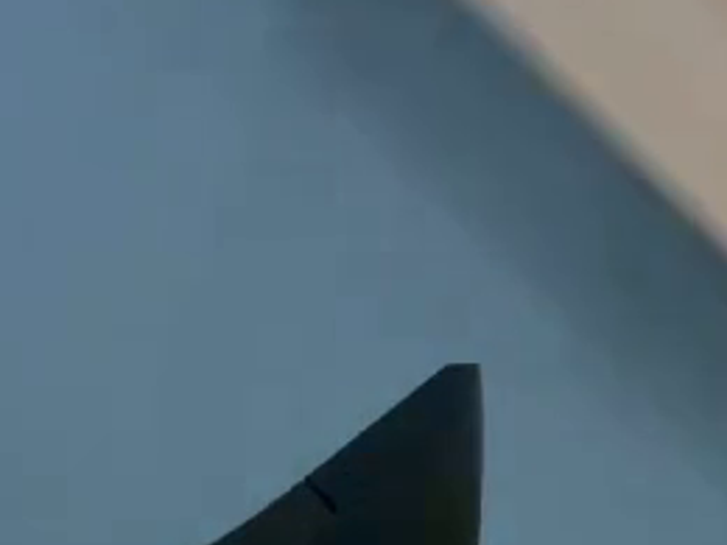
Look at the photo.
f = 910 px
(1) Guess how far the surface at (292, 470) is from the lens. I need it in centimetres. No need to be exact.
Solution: 35 centimeters.
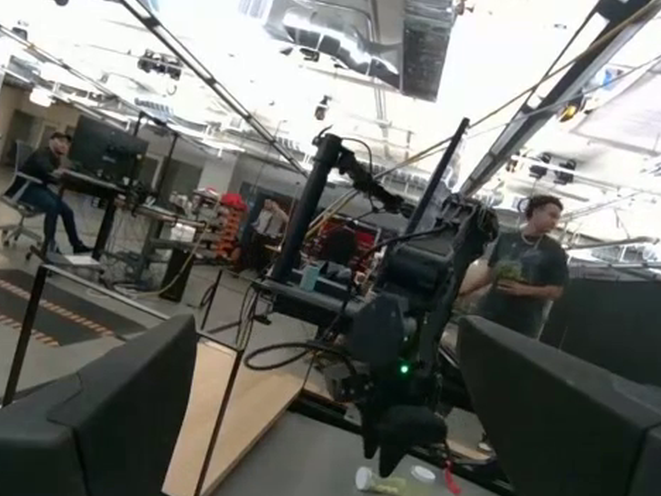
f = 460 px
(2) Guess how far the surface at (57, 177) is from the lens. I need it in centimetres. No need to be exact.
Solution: 298 centimeters.
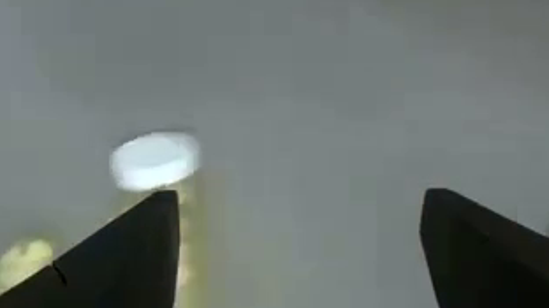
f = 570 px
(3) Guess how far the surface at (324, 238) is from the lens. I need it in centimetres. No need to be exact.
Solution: 22 centimeters.
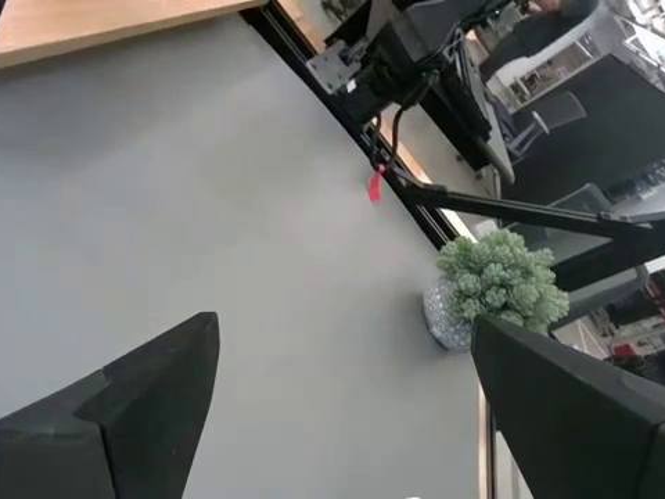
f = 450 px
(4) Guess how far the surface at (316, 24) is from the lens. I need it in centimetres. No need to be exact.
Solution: 68 centimeters.
